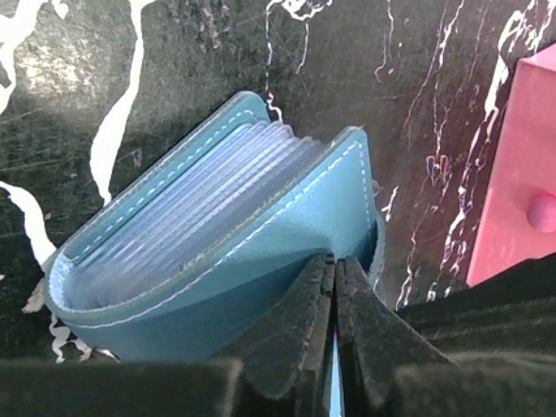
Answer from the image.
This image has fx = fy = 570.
Does the card holder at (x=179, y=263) lie closer than 0.02 m to the tips of the claw? (Y/N)
N.
